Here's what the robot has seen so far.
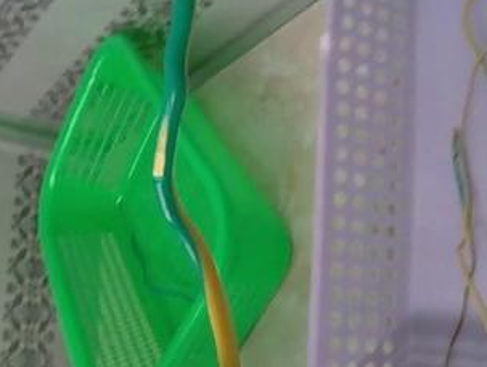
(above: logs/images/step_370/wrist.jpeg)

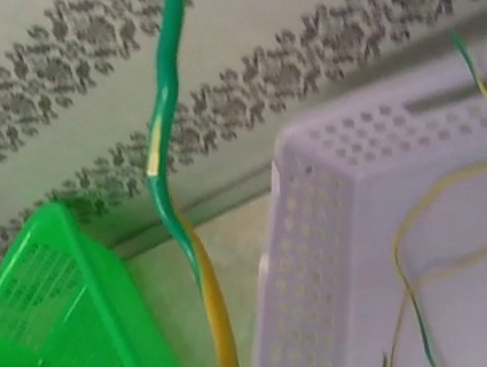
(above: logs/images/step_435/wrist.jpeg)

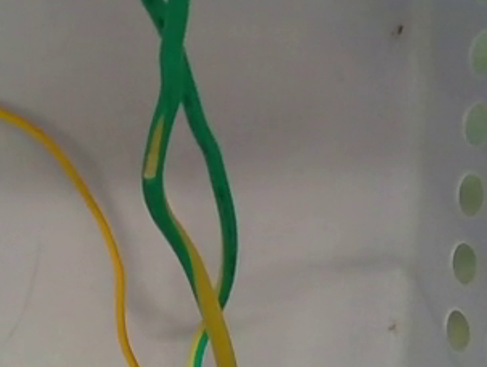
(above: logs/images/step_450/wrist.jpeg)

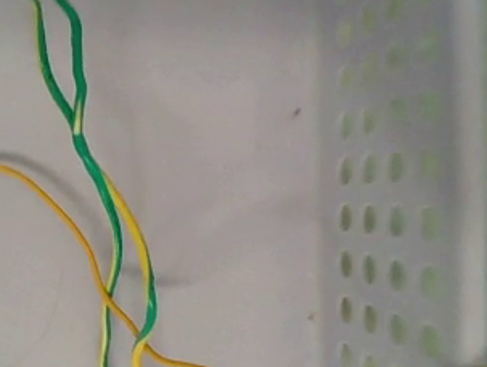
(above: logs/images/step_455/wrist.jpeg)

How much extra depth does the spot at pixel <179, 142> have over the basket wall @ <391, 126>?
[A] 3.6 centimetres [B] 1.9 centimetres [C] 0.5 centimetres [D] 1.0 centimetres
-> A
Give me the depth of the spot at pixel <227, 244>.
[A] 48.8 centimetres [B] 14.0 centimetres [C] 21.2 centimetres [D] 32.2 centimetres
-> C
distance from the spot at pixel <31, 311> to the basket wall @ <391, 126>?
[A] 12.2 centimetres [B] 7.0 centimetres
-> A
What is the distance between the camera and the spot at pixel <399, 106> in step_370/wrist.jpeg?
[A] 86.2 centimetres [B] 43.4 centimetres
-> B
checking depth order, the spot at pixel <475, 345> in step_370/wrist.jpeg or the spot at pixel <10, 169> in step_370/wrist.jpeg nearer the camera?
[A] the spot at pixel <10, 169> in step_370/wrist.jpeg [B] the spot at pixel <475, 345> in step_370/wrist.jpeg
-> B
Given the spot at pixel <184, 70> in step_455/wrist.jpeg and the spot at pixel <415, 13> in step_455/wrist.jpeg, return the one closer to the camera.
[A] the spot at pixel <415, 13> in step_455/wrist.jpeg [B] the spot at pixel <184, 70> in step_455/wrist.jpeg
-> A
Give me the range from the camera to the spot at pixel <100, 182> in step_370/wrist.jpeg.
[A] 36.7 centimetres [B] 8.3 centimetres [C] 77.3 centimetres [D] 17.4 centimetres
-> C
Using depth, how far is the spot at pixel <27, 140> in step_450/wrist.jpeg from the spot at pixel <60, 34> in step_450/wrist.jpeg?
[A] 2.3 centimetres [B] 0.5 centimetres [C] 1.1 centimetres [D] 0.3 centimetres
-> A
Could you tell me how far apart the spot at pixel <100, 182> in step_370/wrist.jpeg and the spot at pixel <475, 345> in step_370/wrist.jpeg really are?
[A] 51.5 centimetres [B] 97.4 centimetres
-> A
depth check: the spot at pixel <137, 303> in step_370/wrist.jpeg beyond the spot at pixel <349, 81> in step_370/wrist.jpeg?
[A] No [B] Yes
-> B
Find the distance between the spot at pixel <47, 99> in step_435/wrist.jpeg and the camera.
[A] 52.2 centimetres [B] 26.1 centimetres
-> A
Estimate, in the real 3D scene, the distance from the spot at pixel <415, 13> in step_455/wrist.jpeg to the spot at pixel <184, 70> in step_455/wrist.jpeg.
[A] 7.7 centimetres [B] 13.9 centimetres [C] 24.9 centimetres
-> A
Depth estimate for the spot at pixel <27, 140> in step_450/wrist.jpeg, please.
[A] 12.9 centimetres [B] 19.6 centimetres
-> A
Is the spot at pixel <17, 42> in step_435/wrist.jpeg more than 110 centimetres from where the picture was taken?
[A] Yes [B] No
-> B
